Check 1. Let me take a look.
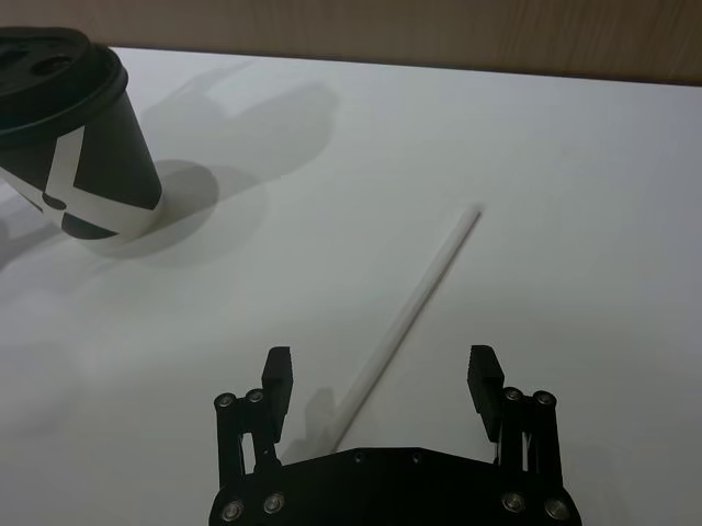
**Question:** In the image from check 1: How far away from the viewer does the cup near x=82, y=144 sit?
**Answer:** The cup near x=82, y=144 is at a depth of 21.1 centimetres.

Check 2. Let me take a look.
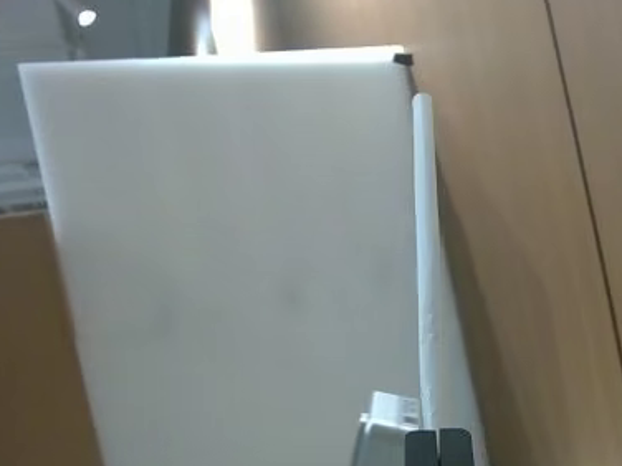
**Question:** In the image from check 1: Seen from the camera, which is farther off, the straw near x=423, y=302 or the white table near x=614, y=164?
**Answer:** Between the straw near x=423, y=302 and the white table near x=614, y=164, the one lying at greater depth is the white table.

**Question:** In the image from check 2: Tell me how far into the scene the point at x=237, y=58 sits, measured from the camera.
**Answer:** The camera sees the point at x=237, y=58 at a depth of 95.0 centimetres.

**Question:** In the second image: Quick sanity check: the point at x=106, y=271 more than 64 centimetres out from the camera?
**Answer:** yes

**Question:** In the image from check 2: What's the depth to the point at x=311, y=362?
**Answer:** In camera coordinates, the point at x=311, y=362 has a depth of 91.4 centimetres.

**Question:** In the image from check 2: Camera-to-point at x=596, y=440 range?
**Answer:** The point at x=596, y=440 lies at roughly 70.3 centimetres from the camera.

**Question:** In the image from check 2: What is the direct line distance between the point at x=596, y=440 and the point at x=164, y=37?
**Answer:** Between the point at x=596, y=440 and the point at x=164, y=37, the distance is 368.2 centimetres.

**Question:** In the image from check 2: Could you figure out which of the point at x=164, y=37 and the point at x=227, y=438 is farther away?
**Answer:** Out of the point at x=164, y=37 and the point at x=227, y=438, the one further from the camera is the point at x=164, y=37.

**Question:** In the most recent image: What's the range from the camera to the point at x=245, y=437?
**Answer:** Seen from the camera, the point at x=245, y=437 lies at a depth of 87.7 centimetres.

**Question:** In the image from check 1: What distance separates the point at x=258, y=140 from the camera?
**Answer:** The depth of the point at x=258, y=140 is 33.3 centimetres.

